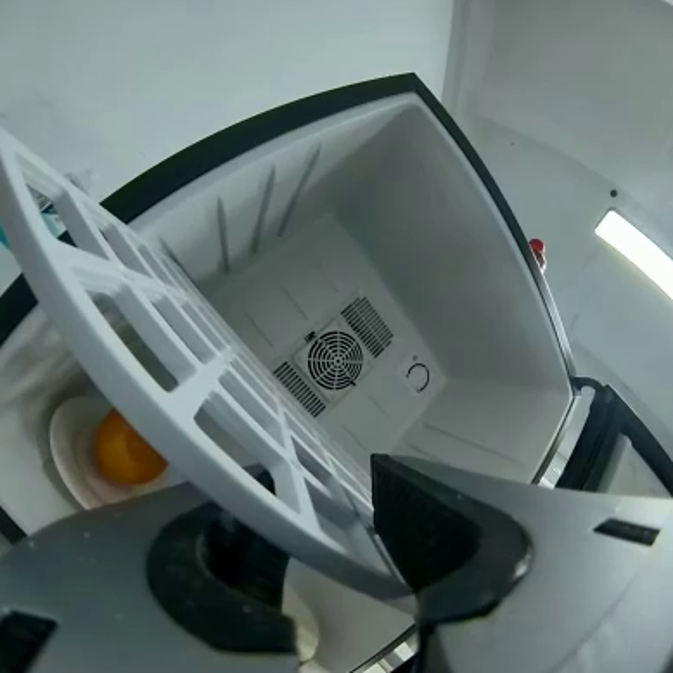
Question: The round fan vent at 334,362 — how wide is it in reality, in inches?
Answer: approx. 3.1 in

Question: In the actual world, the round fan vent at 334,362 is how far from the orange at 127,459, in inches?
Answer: approx. 10.1 in

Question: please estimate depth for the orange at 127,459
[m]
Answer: approx. 0.152 m

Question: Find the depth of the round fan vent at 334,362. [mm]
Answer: approx. 350 mm

